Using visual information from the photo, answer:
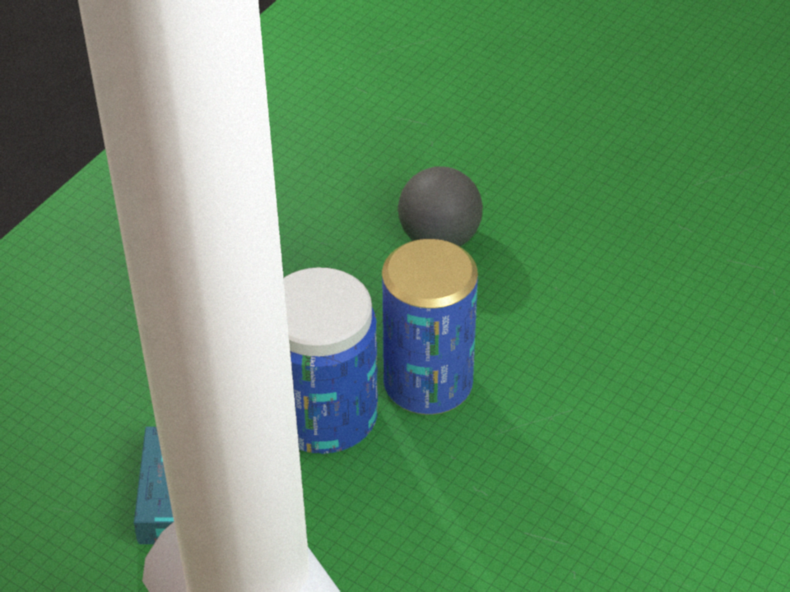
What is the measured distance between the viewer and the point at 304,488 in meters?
1.234

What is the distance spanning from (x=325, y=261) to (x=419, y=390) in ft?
0.583

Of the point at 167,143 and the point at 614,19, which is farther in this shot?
the point at 614,19

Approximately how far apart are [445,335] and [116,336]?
27.3cm

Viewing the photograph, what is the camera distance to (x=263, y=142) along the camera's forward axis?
716mm

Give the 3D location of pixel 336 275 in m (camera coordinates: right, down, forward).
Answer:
(-0.041, -0.014, 1.211)

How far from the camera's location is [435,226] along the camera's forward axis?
1352 millimetres

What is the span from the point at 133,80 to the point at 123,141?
38mm

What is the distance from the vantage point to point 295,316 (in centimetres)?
118.5

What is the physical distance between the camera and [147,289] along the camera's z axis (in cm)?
75.7

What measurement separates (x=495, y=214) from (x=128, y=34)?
79.9 cm

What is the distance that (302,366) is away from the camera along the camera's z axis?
3.879 ft

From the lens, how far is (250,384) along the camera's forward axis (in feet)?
2.619

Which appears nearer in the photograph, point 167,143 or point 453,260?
point 167,143

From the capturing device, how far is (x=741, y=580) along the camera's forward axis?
1180 millimetres

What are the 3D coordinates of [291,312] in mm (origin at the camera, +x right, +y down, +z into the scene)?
(-70, 11, 1187)

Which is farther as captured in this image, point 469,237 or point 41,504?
point 469,237
